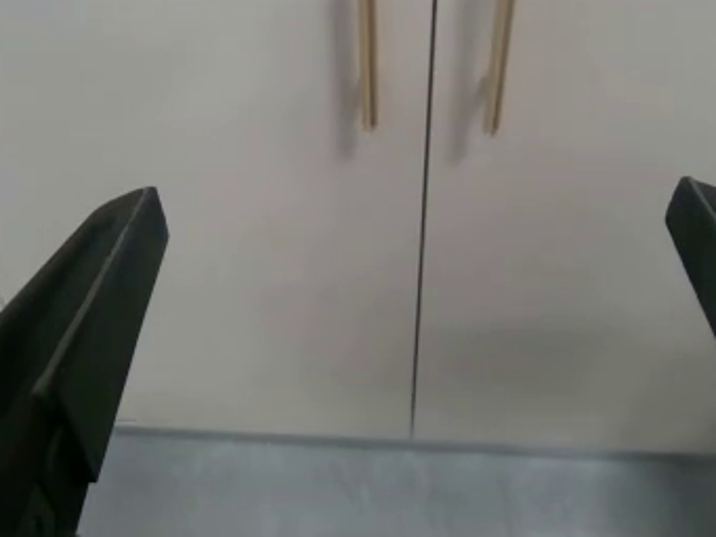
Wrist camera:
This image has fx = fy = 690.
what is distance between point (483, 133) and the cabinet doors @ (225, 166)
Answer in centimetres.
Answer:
Around 19.7 centimetres.
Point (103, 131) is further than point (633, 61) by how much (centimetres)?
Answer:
Around 6.7 centimetres.
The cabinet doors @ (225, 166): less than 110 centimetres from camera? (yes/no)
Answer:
Yes.
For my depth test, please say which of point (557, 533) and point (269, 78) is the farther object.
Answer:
Point (557, 533).
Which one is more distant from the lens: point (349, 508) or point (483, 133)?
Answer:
Point (349, 508).
